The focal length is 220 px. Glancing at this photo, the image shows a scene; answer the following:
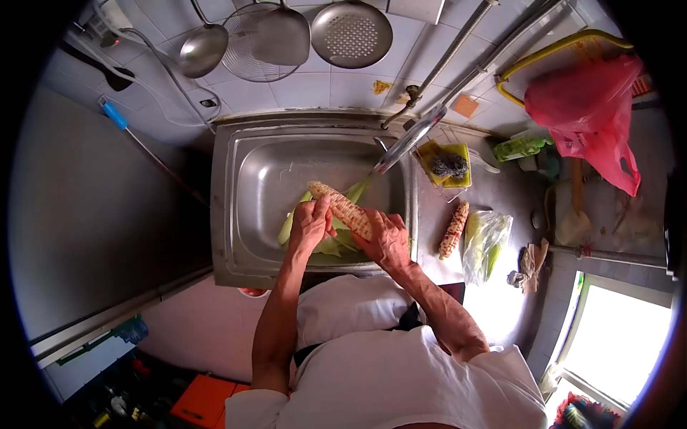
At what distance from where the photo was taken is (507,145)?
0.600m

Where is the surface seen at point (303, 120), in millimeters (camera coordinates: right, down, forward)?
(-130, -312, 615)

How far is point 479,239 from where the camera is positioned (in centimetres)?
60.9

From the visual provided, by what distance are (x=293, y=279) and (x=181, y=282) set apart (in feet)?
2.111

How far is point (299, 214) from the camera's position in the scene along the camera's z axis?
42.1 centimetres

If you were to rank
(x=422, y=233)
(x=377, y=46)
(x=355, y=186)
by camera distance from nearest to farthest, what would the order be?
(x=377, y=46)
(x=422, y=233)
(x=355, y=186)

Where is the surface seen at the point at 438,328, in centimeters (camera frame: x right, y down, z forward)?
(19.3, 22.0, 39.3)

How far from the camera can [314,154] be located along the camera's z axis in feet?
2.520

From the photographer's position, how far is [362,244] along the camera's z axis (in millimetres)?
467

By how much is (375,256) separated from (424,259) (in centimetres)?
29.9

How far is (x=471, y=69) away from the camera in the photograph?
1.054ft

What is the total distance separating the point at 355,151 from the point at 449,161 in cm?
38.2

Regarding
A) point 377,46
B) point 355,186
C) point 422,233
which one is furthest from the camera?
point 355,186

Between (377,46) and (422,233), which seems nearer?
(377,46)

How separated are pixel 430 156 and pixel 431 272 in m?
0.380

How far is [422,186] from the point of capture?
0.656m

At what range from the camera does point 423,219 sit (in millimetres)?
659

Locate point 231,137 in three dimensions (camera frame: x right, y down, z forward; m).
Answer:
(-0.373, -0.278, 0.605)

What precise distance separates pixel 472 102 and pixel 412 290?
1.605ft

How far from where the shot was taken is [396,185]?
768mm

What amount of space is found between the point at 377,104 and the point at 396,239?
0.401 metres

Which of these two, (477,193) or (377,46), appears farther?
(477,193)
